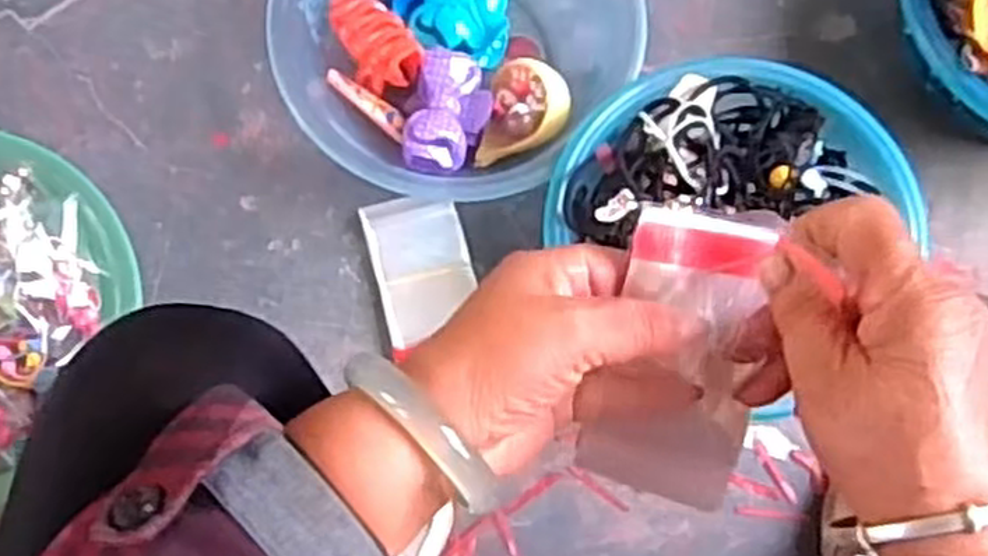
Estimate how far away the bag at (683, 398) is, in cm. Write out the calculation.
Opposite edges: (703, 212), (647, 494)
True size: about 11.5 cm
Size in the image = sqrt((703 - 647)^2 + (494 - 212)^2) = 288 px
Focal length: about 980 px
Distance from the camera = focal length * true size / size in the image = 980 * 11.5 / 288 = 39.1 cm
